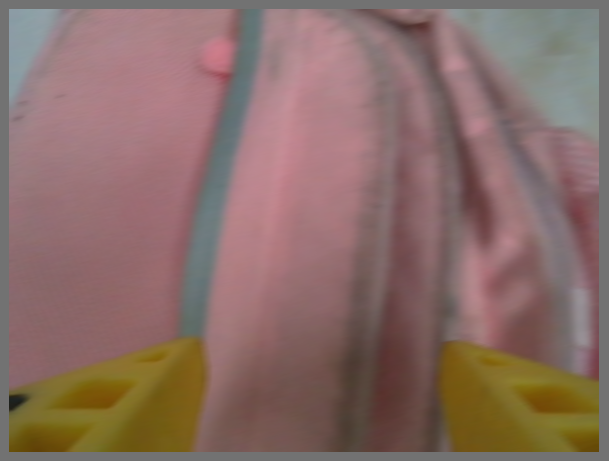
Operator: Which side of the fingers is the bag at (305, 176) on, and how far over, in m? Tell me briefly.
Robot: It's 0.005 m to the left.
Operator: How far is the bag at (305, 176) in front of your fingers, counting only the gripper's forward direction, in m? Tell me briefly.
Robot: 0.053 m more.
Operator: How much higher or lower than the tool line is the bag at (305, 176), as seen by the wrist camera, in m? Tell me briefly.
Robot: It's 0.028 m up.
